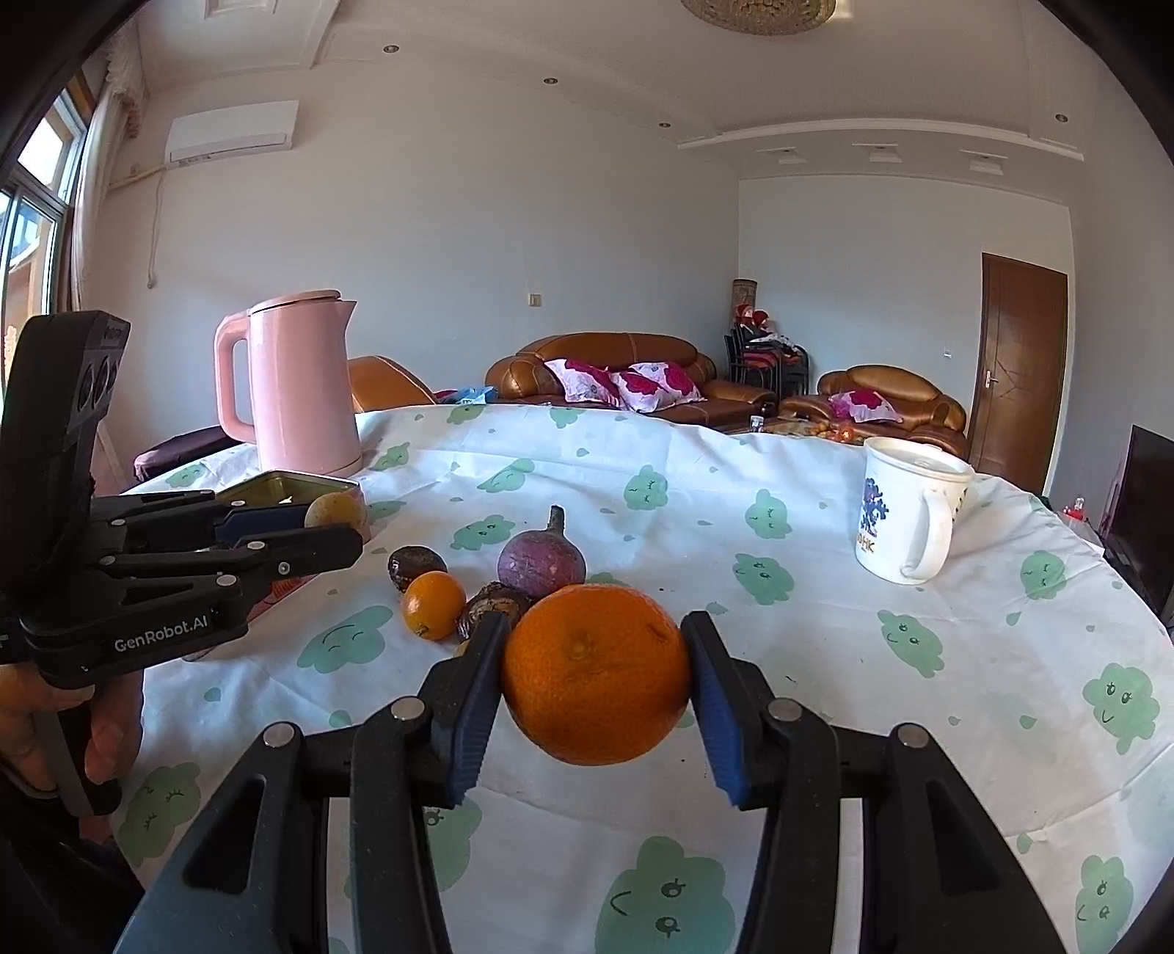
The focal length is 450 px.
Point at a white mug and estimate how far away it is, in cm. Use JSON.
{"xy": [915, 485], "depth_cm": 25.7}
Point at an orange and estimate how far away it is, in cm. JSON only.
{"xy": [596, 674], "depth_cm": 9.1}
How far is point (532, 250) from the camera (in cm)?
273.7
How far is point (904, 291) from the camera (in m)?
2.971
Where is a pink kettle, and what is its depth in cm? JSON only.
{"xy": [303, 412], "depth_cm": 42.9}
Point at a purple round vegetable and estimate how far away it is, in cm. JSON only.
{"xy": [540, 561], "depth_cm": 24.6}
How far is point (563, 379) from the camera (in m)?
2.591
